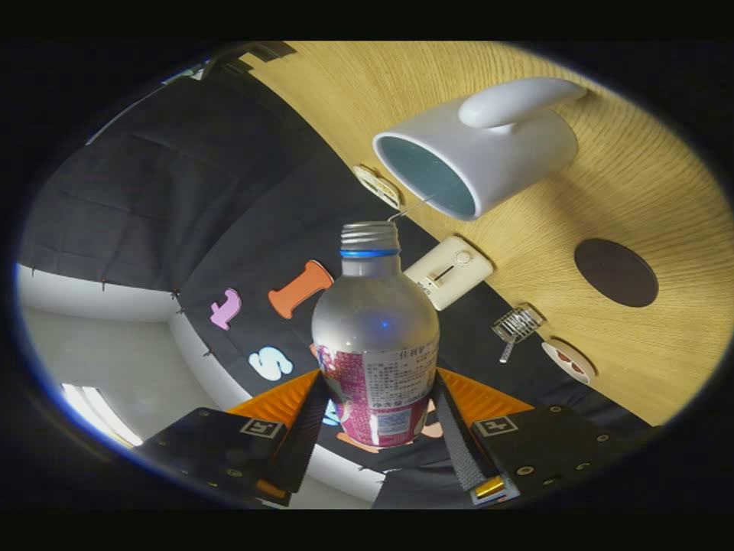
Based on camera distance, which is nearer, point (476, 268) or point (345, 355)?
point (345, 355)

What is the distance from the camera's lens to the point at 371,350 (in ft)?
0.323

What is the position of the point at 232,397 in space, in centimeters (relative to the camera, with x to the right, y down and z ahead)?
(-93.0, 93.9, 133.2)

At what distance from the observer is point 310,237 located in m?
0.925

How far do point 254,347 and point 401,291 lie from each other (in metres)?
1.125

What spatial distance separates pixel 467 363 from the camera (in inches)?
32.80

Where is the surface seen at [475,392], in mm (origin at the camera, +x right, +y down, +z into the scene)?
(53, 65, 102)

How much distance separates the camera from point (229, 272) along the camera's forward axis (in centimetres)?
101.5

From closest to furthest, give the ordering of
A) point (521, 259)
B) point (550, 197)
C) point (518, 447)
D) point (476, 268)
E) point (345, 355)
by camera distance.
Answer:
1. point (518, 447)
2. point (345, 355)
3. point (550, 197)
4. point (521, 259)
5. point (476, 268)

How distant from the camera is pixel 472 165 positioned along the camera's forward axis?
83 mm

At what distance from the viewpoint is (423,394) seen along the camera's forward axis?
4.51 inches

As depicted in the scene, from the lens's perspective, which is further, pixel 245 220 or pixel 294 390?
pixel 245 220

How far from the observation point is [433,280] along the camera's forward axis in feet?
1.560

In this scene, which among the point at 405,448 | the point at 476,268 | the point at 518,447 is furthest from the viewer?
the point at 405,448

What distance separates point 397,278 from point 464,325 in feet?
2.697

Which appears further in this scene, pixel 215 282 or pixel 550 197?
pixel 215 282

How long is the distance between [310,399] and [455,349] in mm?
852

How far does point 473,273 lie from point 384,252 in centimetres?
40.2

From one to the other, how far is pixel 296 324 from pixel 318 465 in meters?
1.055

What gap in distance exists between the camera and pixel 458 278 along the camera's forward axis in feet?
1.530

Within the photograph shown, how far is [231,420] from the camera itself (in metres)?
0.070

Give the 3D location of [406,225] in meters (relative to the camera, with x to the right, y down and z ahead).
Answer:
(0.138, -0.203, 0.859)

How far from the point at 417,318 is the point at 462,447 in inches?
2.58
